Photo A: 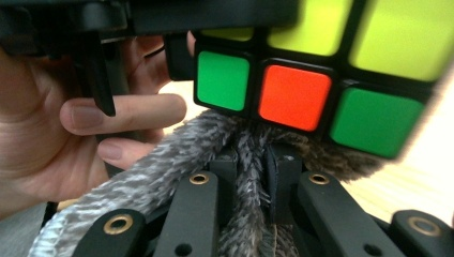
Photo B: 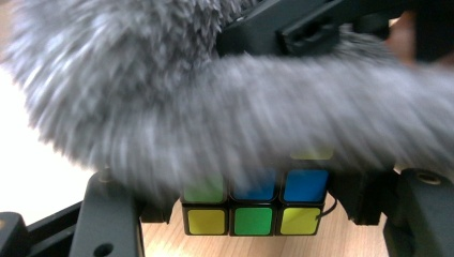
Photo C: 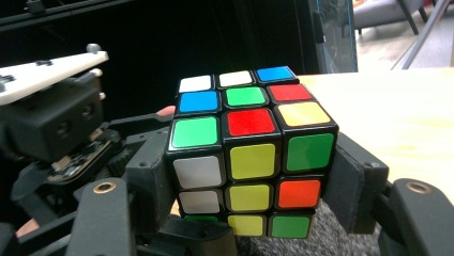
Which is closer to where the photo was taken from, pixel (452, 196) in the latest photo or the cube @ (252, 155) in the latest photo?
The cube @ (252, 155) in the latest photo.
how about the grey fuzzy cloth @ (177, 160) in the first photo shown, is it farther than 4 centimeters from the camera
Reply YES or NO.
YES.
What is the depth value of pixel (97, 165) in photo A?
Approx. 16 centimeters.
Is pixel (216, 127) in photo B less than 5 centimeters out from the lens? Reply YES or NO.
NO.
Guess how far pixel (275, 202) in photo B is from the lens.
Approx. 10 centimeters.
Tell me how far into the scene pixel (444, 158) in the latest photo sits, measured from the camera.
Approx. 23 centimeters.
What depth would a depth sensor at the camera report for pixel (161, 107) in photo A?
Approx. 14 centimeters.
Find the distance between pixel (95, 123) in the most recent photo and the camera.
Approx. 14 centimeters.
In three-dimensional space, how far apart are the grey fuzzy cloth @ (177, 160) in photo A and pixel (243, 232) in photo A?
Approx. 3 centimeters.
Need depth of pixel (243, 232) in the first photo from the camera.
Approx. 7 centimeters.
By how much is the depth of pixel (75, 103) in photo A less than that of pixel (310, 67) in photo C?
131 centimeters.
